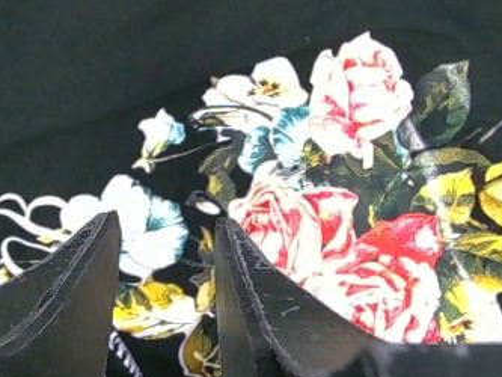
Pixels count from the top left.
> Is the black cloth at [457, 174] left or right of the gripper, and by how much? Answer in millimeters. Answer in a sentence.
Laterally, the black cloth at [457, 174] lies away from the gripper tips by 135mm to the right.
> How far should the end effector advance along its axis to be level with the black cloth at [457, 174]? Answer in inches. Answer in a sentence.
The approach depth from the fingertips to the black cloth at [457, 174] is about 3.8in.
